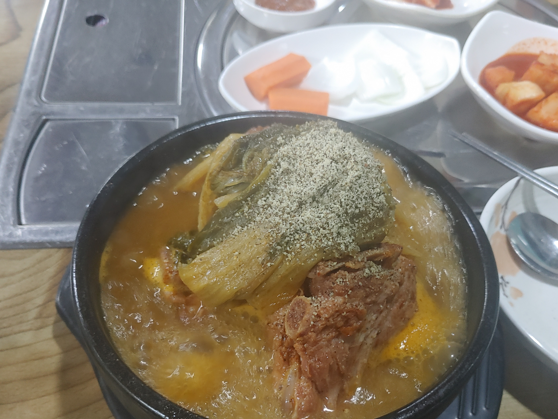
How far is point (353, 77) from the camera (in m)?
0.381
